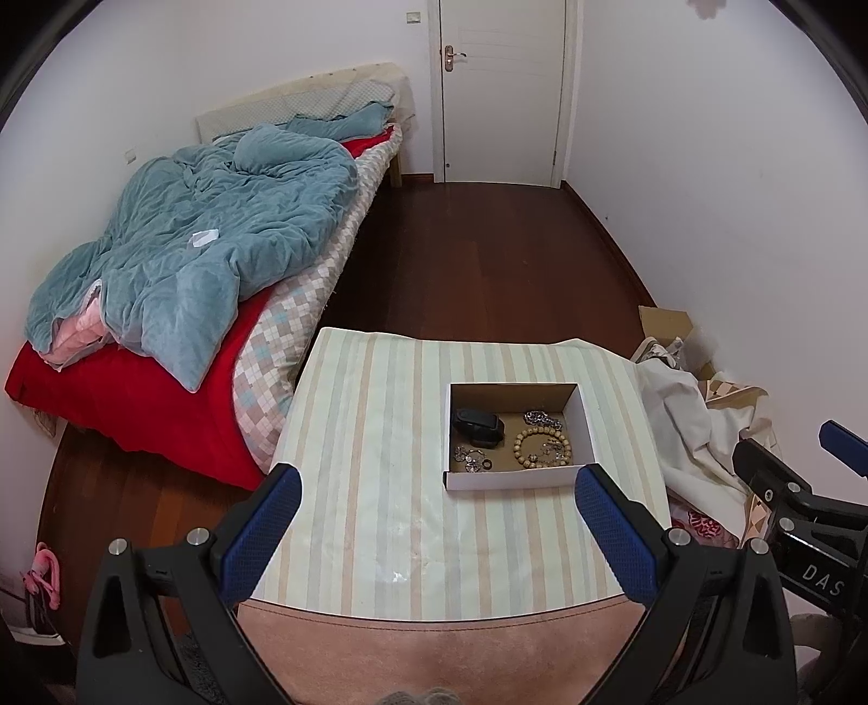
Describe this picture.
A bedroom with an unmade bed on the left, a closed white door at the back, and a striped cloth in front holding an open box of small items, with black and blue gripper jaws at the bottom.
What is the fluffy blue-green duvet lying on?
The bed
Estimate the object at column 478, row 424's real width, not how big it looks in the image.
around 2.7 inches
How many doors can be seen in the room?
One
